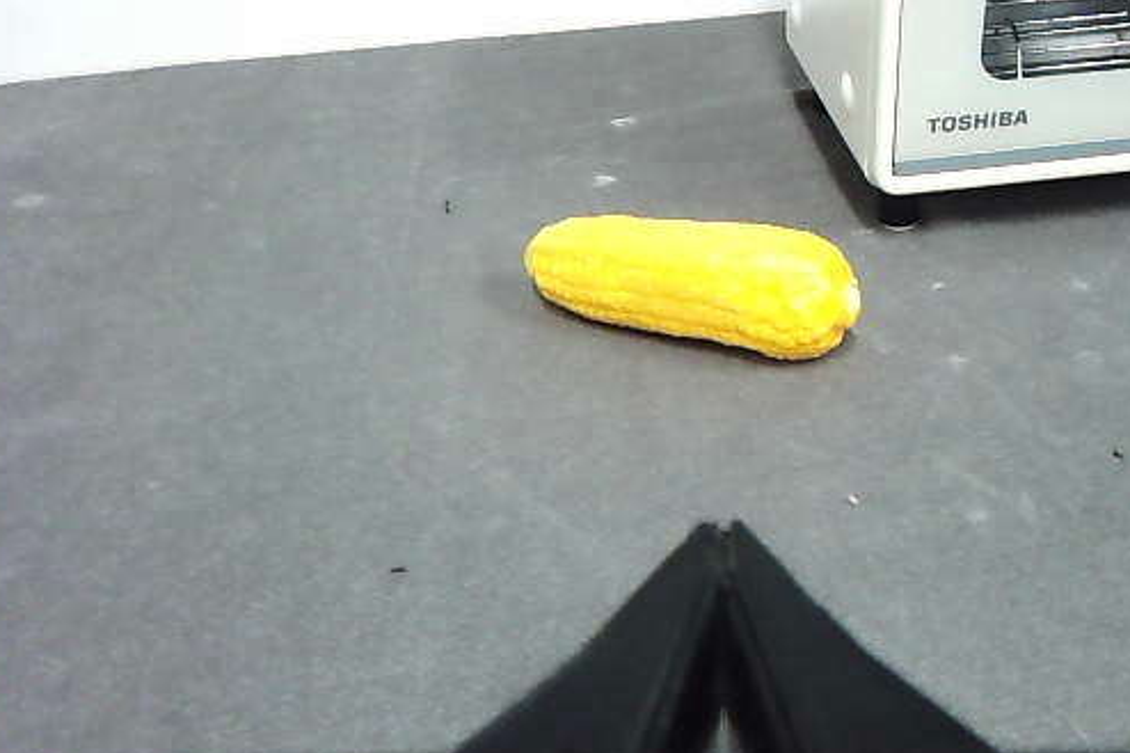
> What does the corn cob measure across? Tell me briefly.
The breadth of the corn cob is about 4.1 cm.
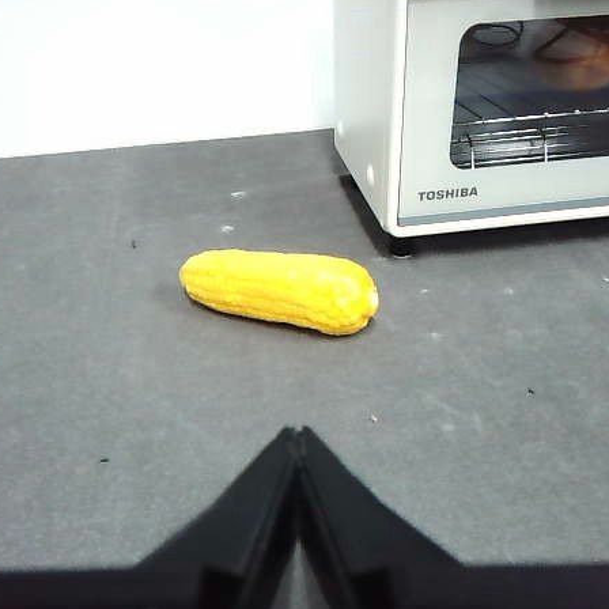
> What does the corn measure across? Tell me briefly.
The breadth of the corn is about 4.2 cm.
